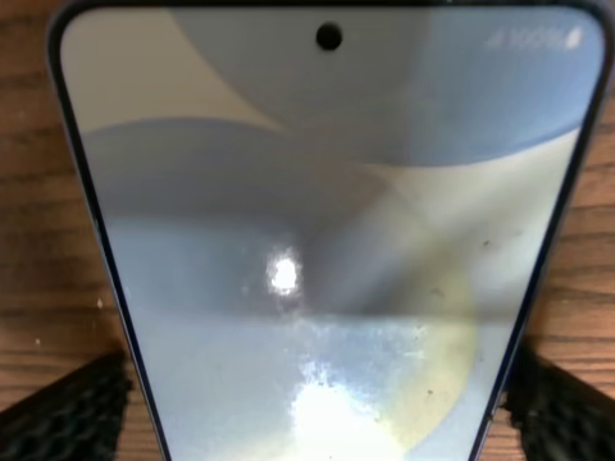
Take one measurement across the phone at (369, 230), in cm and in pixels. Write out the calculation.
Actual span ≈ 8.2 cm
Endpoints: (96, 230), (555, 230)
Apparent span = 555 − 96 = 459 px
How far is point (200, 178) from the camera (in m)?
0.068
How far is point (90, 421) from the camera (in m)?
0.073
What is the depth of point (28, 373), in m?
0.097
